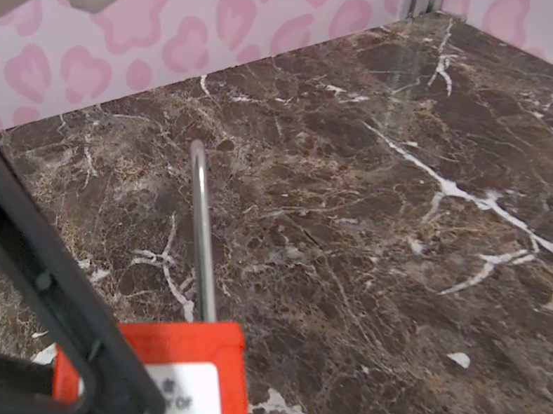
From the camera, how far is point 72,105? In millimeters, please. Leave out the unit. 538
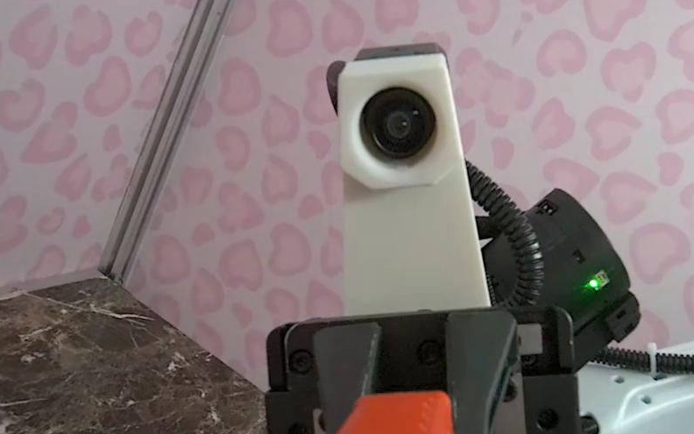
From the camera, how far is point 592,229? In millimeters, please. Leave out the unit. 254
